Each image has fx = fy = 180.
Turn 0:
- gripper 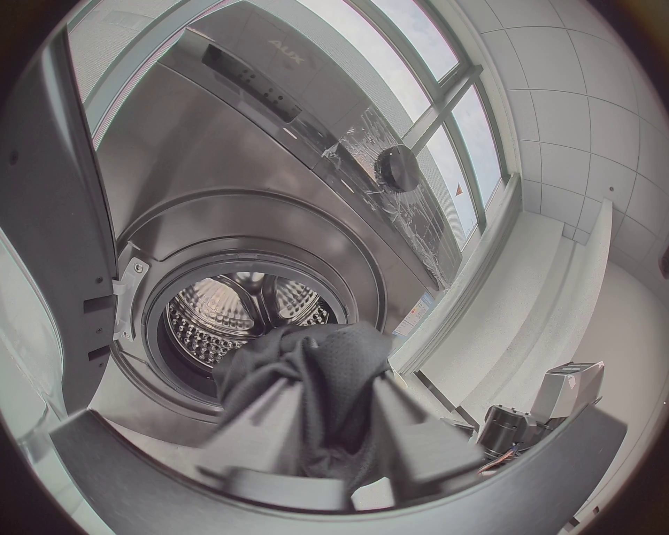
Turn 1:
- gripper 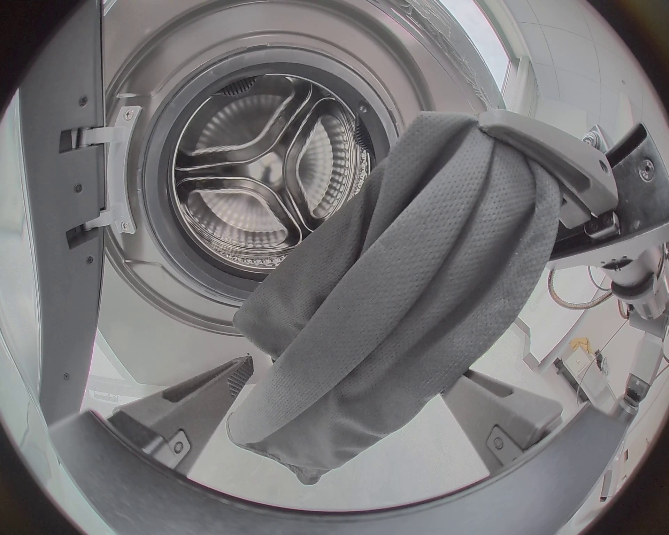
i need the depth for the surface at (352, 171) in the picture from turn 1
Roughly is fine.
It's about 496 mm away.

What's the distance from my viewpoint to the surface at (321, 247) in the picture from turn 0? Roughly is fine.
Estimated at 224 mm.

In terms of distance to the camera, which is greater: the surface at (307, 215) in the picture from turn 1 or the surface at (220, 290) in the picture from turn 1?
It's the surface at (307, 215) in the picture from turn 1.

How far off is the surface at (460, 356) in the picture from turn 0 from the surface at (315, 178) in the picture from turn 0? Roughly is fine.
~2463 mm

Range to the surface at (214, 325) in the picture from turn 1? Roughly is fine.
Roughly 239 mm.

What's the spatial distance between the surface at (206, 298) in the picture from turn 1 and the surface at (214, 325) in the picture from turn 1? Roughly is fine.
Roughly 54 mm in a straight line.

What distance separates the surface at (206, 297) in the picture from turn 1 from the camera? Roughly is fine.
That's 213 mm.

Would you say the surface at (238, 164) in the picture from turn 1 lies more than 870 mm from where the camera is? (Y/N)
N

